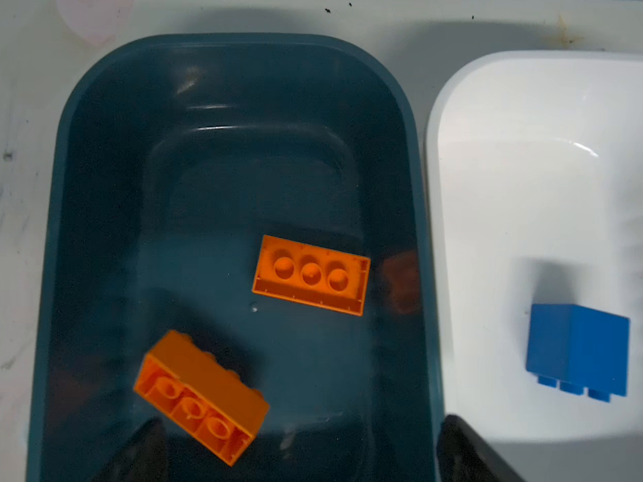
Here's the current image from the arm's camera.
Q: Always grabbing the rightmost remaining item in view, which of the orange brick seen at (202, 394) or the blue lego seen at (579, 339) gets picked second?
A: the orange brick
Q: In this photo, which edge of the blue lego seen at (579, 339) faces toward the orange brick seen at (202, 394): right or left?
A: left
